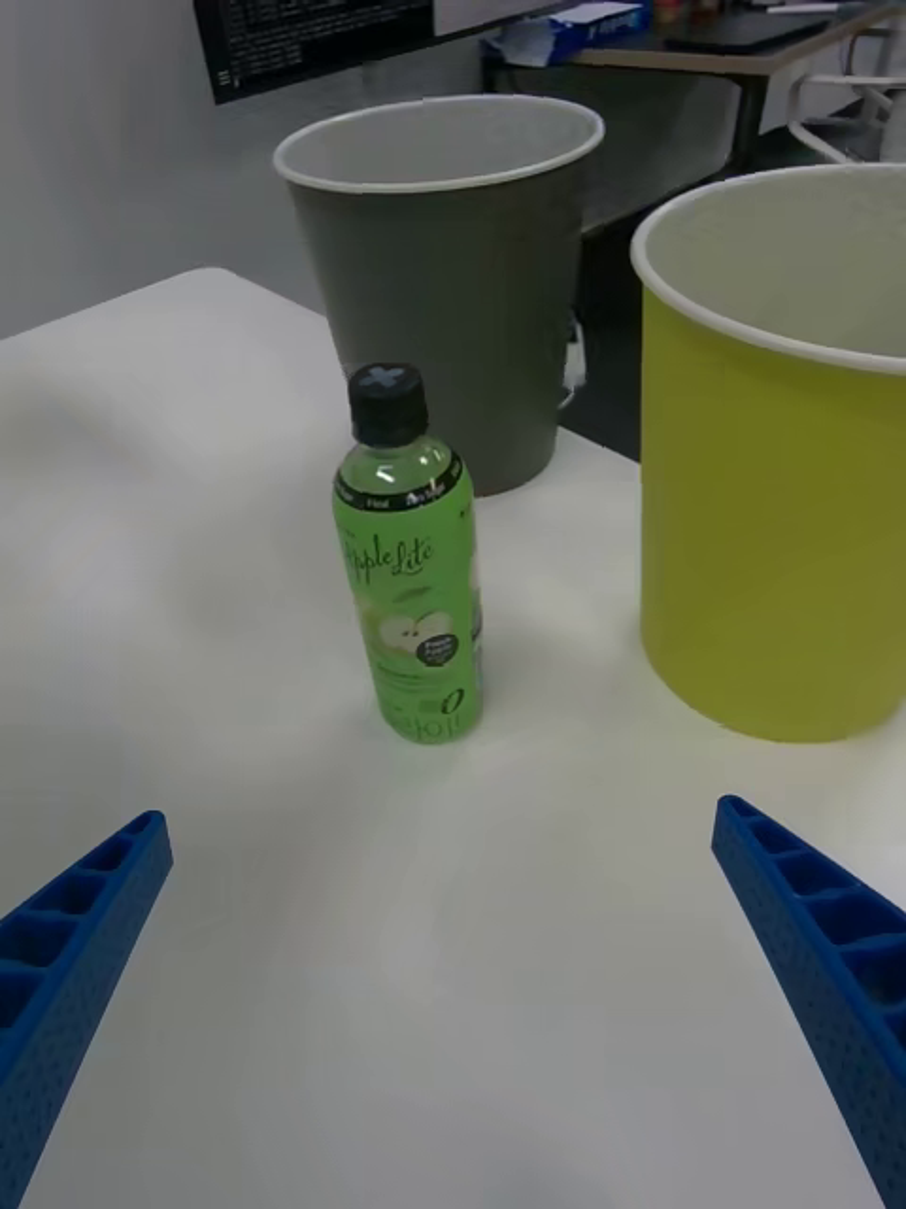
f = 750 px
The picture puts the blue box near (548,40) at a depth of 174.8 centimeters.
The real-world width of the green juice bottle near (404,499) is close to 5.8 centimeters.
